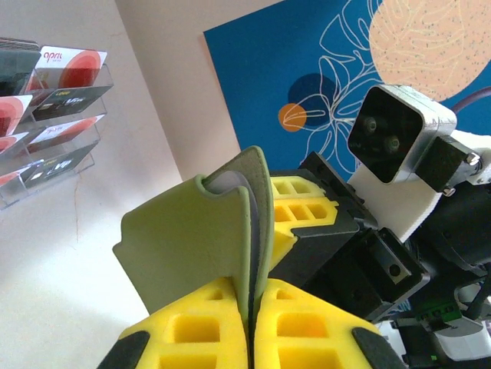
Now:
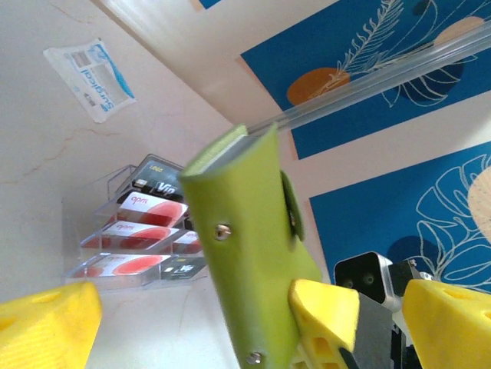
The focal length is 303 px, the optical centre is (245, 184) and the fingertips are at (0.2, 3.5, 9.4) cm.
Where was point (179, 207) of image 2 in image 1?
[16, 101]
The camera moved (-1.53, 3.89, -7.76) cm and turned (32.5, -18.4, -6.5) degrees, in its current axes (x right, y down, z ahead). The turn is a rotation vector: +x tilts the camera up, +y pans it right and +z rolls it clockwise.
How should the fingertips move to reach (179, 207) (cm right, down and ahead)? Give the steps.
Match in image 1: (16, 101)
Lens distortion: small
Without the rotation = (16, 101) rotated by (-32.5, 18.4, 6.5) degrees = (144, 261)
Parallax in y = 261 - 207 = 54 px
Pixels from centre = 261 - 184 = 77 px
Depth = (focal length × move down - pixels from centre × move ahead) / parallax = (303 × 3.89 - 77 × (-7.76)) / 54 = (1178.67 - (-597.52)) / 54 = 1776.19 / 54 = 32.9 cm
Right of the camera = (x - centre x) × depth / focal length = (179 - 245) × 32.9 / 303 = -7.2 cm
Down from the camera = (y - centre y) × depth / focal length = (207 - 184) × 32.9 / 303 = 2.5 cm
Offset = (right, down, depth) - fingertips = (-7.2, 2.5, 32.9) - (0.2, 3.5, 9.4) = (-7.4, -1.0, 23.5) cm
Between the fingers? no
